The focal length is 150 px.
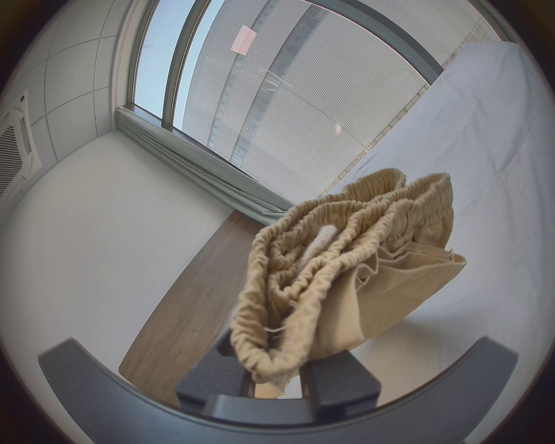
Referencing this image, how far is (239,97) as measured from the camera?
0.881m

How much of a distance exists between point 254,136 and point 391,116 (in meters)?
0.953

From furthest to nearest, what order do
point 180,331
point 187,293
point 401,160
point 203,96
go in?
point 203,96 > point 187,293 > point 180,331 > point 401,160

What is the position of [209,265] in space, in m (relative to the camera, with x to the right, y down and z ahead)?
(-0.461, 0.292, 0.947)

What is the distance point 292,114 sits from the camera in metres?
0.865

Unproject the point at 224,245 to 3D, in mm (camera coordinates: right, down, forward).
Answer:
(-395, 170, 1084)

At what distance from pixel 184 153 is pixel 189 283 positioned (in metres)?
1.020

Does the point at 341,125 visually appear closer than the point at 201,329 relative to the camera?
No

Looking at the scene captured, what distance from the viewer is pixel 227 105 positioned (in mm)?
937

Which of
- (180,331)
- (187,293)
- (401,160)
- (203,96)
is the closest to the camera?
(401,160)

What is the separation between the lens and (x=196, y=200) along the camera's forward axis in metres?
1.229

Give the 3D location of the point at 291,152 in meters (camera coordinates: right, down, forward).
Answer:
(0.108, -0.516, 1.040)

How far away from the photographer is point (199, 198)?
1256mm

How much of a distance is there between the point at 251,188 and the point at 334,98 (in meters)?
0.845

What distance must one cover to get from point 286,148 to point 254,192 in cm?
42.0

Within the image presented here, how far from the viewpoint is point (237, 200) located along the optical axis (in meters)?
1.182

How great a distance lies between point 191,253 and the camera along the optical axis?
0.977 metres

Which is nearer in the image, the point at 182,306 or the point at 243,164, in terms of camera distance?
the point at 182,306

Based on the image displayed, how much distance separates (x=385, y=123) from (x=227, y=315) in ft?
4.971

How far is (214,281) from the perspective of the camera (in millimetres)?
900

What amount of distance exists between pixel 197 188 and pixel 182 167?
238mm

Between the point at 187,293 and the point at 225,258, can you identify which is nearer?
the point at 187,293

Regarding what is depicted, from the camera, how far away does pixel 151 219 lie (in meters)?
0.943
